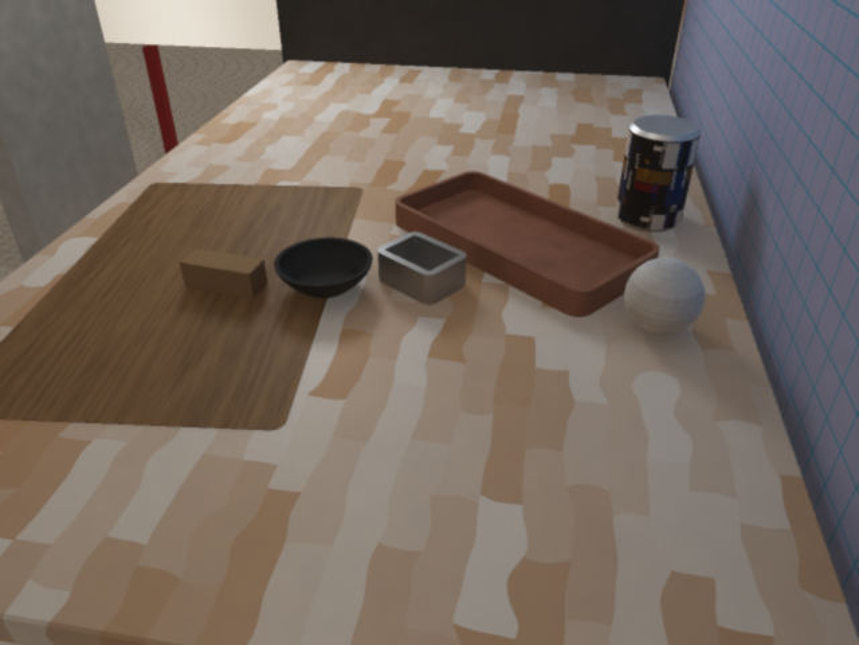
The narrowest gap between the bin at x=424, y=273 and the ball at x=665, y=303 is 0.15 m.
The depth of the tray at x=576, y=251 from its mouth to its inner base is 0.02 m.
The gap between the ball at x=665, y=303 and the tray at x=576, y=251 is 0.02 m.
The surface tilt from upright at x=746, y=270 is 0 deg.
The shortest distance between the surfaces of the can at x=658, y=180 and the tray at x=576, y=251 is 0.05 m.
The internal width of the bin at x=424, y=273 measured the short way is 0.04 m.
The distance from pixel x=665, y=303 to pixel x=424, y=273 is 0.21 m.
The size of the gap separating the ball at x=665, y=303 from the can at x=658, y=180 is 0.15 m.
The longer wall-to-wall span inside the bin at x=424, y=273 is 0.06 m.
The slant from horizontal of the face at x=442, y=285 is 90 deg.
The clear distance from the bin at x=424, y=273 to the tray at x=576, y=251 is 0.03 m.
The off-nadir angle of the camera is 55 deg.
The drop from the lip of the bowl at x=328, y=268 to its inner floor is 0.02 m.
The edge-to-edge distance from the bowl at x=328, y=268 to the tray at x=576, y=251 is 0.09 m.
